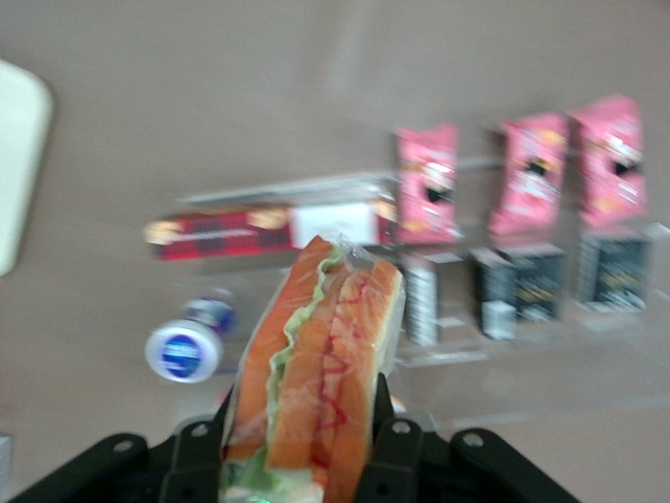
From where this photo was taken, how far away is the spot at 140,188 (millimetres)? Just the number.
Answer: 496
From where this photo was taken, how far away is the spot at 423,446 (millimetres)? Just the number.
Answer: 100
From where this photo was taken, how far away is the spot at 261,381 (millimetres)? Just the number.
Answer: 134
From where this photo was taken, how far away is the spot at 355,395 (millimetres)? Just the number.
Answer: 129
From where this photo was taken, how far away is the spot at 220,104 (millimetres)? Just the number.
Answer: 472
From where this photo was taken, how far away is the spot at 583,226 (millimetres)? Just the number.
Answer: 490
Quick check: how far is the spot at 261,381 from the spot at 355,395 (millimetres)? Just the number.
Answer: 32
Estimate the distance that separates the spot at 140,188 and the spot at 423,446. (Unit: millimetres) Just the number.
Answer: 495
